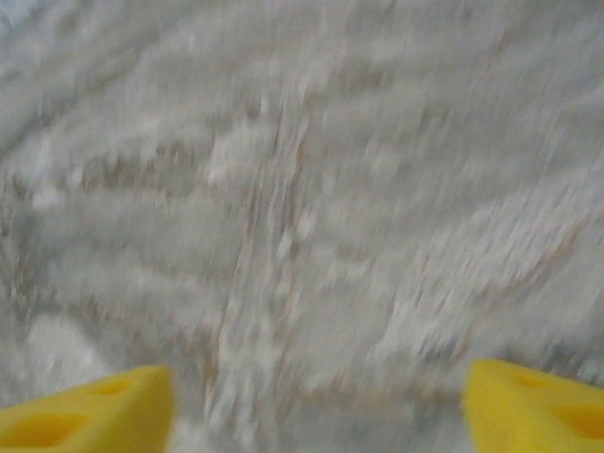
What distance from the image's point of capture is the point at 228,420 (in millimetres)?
233

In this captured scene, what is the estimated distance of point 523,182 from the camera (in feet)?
0.639

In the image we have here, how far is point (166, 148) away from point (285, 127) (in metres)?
0.092

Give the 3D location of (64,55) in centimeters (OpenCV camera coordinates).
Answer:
(-20.9, -15.1, 38.9)

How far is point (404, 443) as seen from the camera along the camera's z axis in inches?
7.58

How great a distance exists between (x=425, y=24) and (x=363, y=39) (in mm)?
35

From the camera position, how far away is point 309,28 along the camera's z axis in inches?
10.68

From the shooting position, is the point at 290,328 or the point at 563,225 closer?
the point at 563,225

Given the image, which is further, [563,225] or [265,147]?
[265,147]

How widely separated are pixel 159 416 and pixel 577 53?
222 mm

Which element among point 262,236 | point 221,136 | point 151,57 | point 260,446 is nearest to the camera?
point 260,446

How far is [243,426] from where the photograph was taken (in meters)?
0.229

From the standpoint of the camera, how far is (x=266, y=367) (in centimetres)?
23.1

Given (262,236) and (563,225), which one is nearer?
(563,225)

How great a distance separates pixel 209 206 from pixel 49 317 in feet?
0.486

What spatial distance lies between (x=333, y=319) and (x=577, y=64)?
0.165m

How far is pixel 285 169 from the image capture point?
254mm

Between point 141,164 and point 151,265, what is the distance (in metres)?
0.075

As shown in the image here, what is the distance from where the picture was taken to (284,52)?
0.905 feet

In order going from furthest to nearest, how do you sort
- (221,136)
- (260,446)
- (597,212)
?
(221,136) → (260,446) → (597,212)

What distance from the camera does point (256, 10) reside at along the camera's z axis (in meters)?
0.296

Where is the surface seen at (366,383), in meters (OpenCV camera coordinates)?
(0.030, 0.072, 0.206)

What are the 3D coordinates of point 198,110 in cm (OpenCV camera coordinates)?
(-7.0, -7.8, 29.7)
